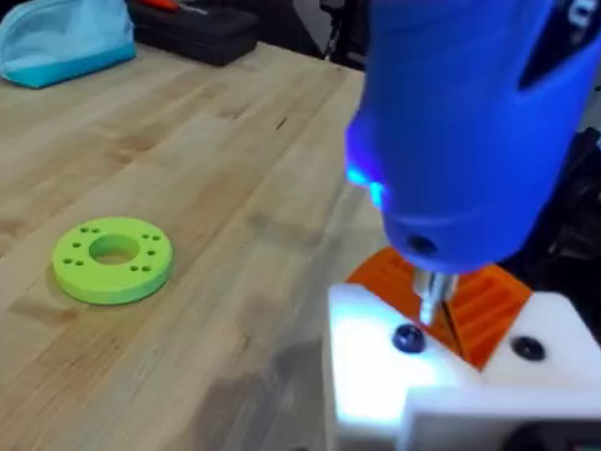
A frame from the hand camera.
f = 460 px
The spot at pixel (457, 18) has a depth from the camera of 70 millimeters.
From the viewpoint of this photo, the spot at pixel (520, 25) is 70 millimeters away.
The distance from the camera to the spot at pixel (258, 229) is 452 millimeters.
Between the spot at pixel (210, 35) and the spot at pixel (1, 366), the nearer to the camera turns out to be the spot at pixel (1, 366).
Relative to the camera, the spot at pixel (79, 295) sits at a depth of 334 millimeters.
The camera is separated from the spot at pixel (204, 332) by 340 millimeters.
